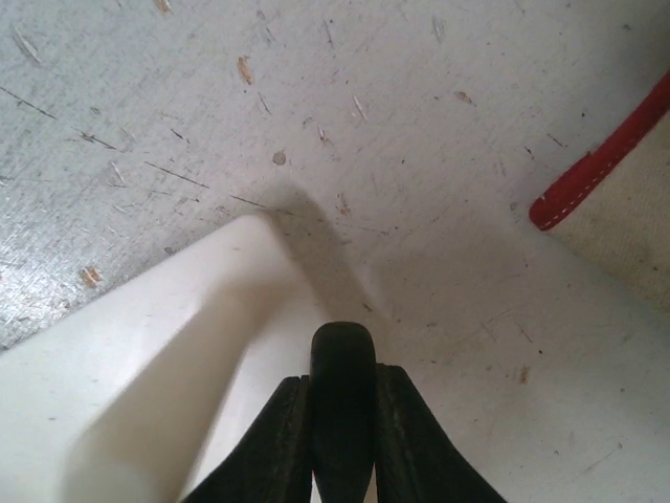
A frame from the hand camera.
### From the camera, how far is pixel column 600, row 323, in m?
approximately 0.120 m

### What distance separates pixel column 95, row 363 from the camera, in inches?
approximately 4.5 in

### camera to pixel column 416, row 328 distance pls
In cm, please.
approximately 11.7 cm

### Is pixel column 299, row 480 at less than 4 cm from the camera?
no

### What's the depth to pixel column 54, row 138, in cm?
approximately 10.4 cm

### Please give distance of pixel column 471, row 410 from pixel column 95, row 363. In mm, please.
approximately 110 mm

